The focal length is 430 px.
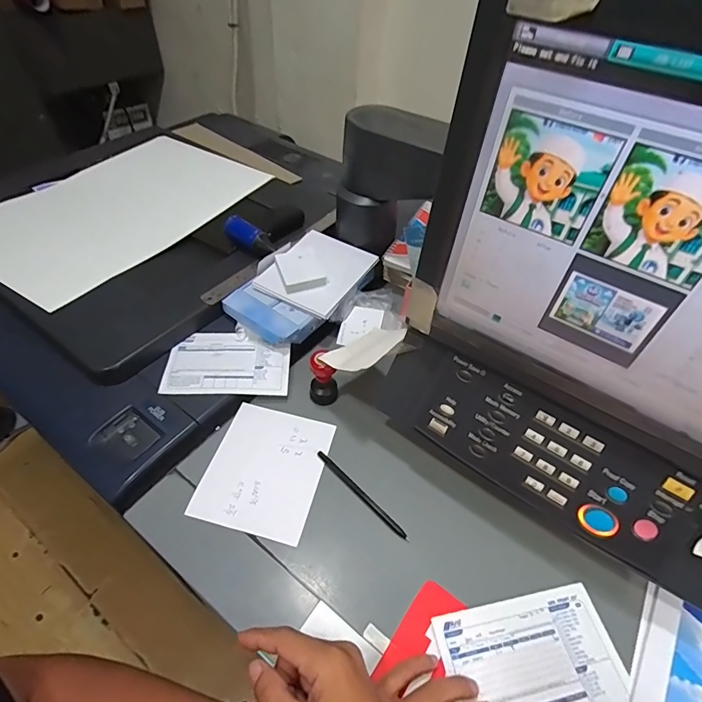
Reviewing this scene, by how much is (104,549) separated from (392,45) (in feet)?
5.770

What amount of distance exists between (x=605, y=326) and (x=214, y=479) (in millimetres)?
417

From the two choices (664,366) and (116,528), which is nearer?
(664,366)

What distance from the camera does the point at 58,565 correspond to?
1340mm

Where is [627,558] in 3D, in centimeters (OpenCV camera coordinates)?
(24.9, 18.8, 38.5)

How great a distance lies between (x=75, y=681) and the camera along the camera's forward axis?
33.7 cm

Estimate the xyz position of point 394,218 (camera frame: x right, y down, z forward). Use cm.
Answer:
(7.0, -21.5, 69.1)

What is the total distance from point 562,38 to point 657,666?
50.9 cm

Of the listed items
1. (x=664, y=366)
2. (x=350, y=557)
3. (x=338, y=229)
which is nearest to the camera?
(x=664, y=366)

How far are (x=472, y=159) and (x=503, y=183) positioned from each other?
29 millimetres

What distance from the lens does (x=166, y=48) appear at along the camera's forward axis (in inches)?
73.94

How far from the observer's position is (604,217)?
28.5cm

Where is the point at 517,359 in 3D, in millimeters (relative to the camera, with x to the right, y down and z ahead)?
(153, 8, 392)

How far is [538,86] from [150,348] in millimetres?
511

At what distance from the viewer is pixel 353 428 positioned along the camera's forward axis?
545 millimetres

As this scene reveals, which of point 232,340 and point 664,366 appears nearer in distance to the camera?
point 664,366

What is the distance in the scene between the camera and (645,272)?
28.9cm

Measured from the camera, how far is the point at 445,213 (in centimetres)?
34.8

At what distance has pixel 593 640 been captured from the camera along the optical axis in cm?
40.0

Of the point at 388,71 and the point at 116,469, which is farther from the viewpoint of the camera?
the point at 388,71

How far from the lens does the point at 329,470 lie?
0.495m

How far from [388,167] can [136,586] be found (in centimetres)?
137.6

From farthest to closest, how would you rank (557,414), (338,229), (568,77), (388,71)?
(388,71), (338,229), (557,414), (568,77)
